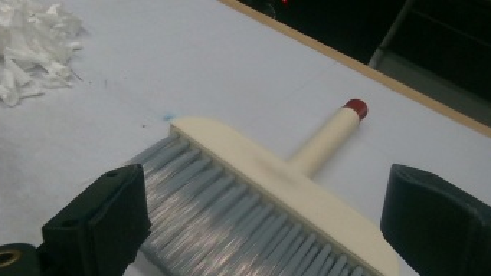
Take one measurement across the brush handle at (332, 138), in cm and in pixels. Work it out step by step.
Physical size ≈ 2.2 cm
Edge pixels: (321, 127), (339, 146)
Size in pixels = sqrt((339 - 321)^2 + (146 - 127)^2) = 26 px
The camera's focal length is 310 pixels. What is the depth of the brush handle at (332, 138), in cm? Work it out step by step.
Distance from the camera = focal length * physical size / size in pixels = 310 * 2.2 / 26 = 26.2 cm
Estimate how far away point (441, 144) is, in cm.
33.0
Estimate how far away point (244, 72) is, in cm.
32.7
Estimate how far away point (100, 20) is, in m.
0.33
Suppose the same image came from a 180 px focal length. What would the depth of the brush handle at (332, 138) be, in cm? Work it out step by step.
Distance from the camera = focal length * physical size / size in pixels = 180 * 2.2 / 26 = 15.2 cm
